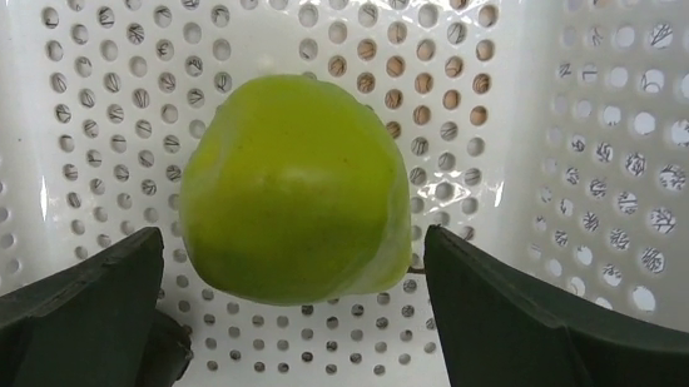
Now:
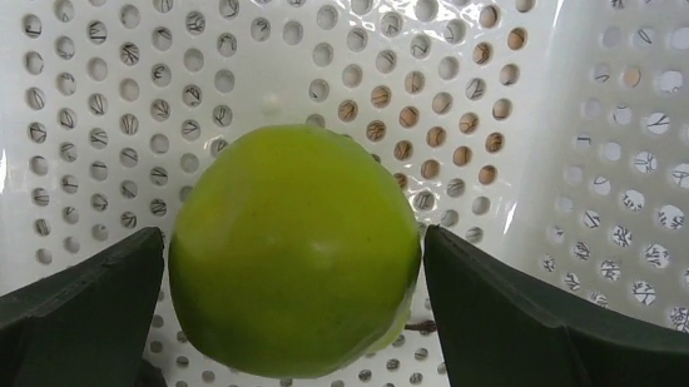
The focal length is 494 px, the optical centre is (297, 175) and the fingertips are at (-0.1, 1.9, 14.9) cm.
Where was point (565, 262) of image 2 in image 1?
[560, 193]
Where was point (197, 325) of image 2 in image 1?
[202, 258]
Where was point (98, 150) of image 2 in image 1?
[116, 125]
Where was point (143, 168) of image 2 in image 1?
[157, 138]
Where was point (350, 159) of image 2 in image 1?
[331, 99]
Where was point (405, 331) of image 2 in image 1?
[413, 274]
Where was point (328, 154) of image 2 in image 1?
[310, 96]
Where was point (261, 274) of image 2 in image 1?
[253, 203]
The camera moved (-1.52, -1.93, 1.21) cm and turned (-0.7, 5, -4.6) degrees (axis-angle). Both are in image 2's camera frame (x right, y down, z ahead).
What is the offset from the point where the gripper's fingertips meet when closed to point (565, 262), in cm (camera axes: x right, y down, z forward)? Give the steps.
Match in image 1: (560, 193)
Lens distortion: small
With the camera's turn undone = (560, 193) rotated by (0.7, -5, 4.6) degrees = (505, 205)
Shift in x = 505 - 565 = -60 px
Pixels from centre = 505 - 297 = 208 px
Depth = (focal length * move right - pixels from centre * move ahead) / shift = (494 * (-1.52) - 208 * 1.21) / (-60) = (-750.88 - 251.68) / (-60) = -1002.56 / (-60) = 16.7 cm
Right of the camera: about 9.2 cm
Down from the camera: about 3.0 cm
From the fingertips = (right, down, depth) - fingertips = (9.2, 3.0, 16.7) - (-0.1, 1.9, 14.9) = (9.3, 1.1, 1.8) cm
Between the fingers? no
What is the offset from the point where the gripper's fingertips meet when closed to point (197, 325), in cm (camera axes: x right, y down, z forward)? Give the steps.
Match in image 1: (202, 258)
Lens distortion: small
With the camera's turn undone = (202, 258) rotated by (0.7, -5, 4.6) degrees = (150, 244)
Shift in y = 244 - 325 = -81 px
Pixels from centre = 244 - 175 = 69 px
Depth = (focal length * move down - pixels from centre * move ahead) / shift = (494 * (-1.93) - 69 * 1.21) / (-81) = (-953.42 - 83.49) / (-81) = -1036.91 / (-81) = 12.8 cm
Right of the camera = (x - centre x) * depth / focal length = (197 - 297) * 12.8 / 494 = -2.6 cm
Down from the camera = (y - centre y) * depth / focal length = (325 - 175) * 12.8 / 494 = 3.9 cm
From the fingertips = (right, down, depth) - fingertips = (-2.6, 3.9, 12.8) - (-0.1, 1.9, 14.9) = (-2.5, 2.0, -2.1) cm
Between the fingers? maybe
